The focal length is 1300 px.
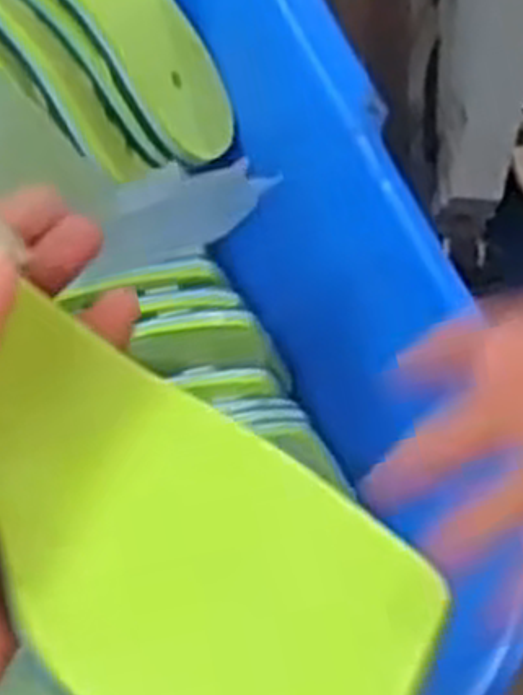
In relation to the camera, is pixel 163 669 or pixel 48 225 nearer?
pixel 163 669

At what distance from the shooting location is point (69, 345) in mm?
337

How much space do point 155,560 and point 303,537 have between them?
3.7 cm

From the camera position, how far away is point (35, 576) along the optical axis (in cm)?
32.1

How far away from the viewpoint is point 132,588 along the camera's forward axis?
1.061ft

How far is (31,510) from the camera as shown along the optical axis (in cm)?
32.6

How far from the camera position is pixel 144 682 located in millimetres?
312

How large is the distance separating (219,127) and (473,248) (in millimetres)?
118

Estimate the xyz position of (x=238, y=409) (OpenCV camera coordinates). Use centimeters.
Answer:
(-1.0, 2.5, 55.0)

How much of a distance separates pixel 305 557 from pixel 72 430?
0.066 metres

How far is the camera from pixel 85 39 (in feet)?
1.739

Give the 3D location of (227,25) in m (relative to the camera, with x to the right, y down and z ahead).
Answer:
(-0.015, -0.140, 0.559)

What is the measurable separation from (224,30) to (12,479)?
295 mm

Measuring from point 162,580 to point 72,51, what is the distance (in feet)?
0.915

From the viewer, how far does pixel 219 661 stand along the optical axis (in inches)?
12.42

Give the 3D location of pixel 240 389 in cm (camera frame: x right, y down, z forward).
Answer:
(-1.0, 1.8, 56.8)

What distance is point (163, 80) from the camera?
0.548 metres

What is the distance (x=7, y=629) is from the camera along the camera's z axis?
324mm

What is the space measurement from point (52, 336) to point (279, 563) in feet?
0.264
